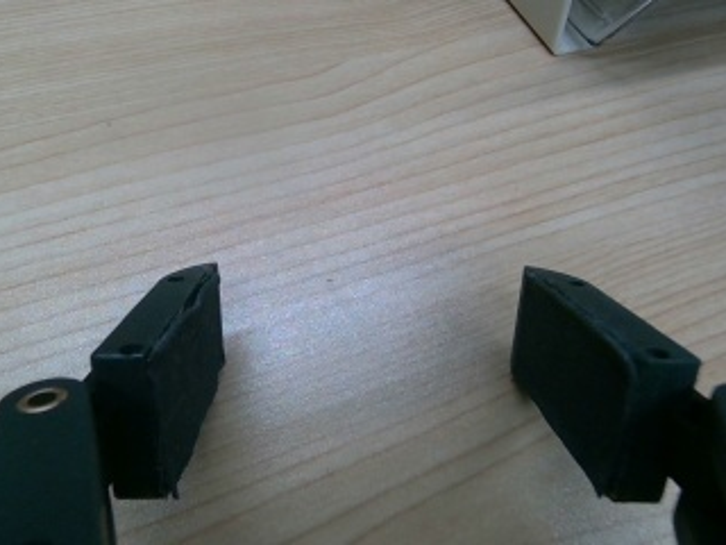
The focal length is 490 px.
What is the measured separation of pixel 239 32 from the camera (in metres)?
0.162

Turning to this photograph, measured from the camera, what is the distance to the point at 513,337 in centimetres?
10.6

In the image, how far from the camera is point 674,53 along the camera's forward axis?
0.567 ft

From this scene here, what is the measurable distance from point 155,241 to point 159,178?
0.021m

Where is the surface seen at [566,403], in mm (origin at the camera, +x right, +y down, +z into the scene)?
(30, 20, 77)

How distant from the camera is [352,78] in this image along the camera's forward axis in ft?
0.509

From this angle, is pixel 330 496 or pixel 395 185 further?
pixel 395 185

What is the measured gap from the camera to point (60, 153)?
131 millimetres

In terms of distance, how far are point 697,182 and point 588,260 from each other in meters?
0.045

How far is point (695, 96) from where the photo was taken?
163mm

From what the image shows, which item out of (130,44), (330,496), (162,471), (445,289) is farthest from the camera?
(130,44)

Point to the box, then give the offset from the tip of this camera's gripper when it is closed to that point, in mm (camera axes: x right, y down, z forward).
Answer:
(577, 23), offset (69, -88, 51)

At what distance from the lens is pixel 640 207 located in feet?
0.454

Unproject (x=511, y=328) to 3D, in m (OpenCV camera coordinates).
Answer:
(0.034, 0.013, 0.117)

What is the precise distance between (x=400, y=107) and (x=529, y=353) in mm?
90

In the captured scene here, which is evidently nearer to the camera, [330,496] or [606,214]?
[330,496]

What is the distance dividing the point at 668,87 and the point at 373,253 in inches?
4.55

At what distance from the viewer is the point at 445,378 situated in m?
0.110
